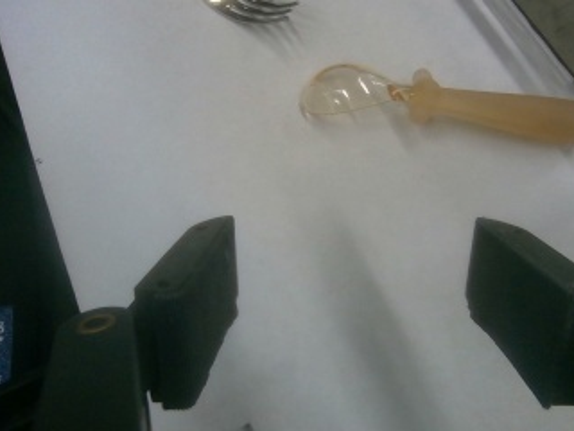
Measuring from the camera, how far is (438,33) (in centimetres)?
18.6

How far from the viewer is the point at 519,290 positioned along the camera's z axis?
7.5cm

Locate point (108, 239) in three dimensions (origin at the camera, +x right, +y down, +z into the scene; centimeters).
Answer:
(-7.6, 1.0, 17.1)

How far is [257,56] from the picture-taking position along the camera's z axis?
19.1cm

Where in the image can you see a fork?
[252,9]

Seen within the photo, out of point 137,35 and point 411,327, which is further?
point 137,35

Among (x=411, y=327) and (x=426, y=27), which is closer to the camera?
(x=411, y=327)

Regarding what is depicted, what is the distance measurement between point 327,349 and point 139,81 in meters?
0.151

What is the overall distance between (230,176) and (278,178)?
0.071ft

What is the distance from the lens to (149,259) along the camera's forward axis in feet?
0.550

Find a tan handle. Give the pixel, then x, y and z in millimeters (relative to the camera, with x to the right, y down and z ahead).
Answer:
[447, 101], at (69, -49, 161)

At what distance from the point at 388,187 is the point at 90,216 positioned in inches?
5.12

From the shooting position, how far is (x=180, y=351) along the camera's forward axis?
69mm

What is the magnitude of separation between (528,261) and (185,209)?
13.5cm

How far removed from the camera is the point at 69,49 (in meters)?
0.200

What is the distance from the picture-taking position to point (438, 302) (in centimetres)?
15.3

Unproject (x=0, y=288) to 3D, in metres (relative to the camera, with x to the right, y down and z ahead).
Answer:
(-0.135, 0.034, 0.194)

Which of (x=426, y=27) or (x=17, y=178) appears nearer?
(x=426, y=27)

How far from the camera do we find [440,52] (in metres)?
0.183
